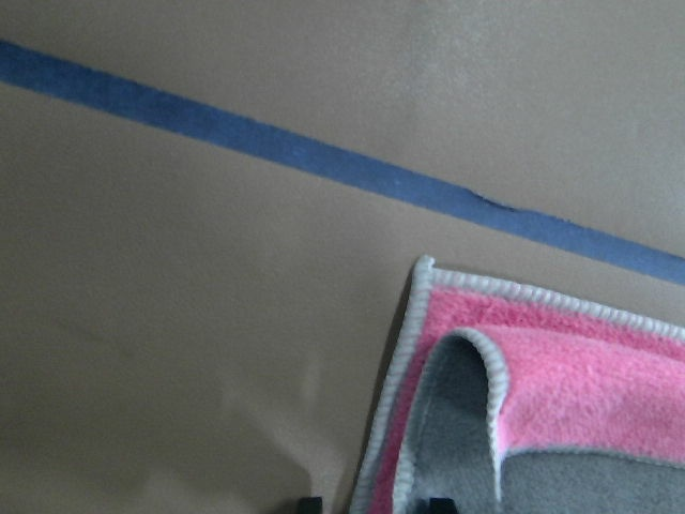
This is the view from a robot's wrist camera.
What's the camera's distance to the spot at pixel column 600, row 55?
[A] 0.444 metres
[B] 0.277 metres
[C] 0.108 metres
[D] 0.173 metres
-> [D] 0.173 metres
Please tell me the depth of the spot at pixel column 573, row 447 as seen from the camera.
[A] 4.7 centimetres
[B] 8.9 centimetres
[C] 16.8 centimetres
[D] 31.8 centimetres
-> [C] 16.8 centimetres
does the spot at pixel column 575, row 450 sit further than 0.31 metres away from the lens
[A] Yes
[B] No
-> [B] No
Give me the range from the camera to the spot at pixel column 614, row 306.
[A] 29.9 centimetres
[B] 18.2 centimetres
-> [B] 18.2 centimetres
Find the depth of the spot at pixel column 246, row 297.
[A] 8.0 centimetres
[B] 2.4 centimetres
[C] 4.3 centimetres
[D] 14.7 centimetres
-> [D] 14.7 centimetres
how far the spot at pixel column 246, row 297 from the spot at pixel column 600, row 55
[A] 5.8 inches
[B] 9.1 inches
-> [A] 5.8 inches
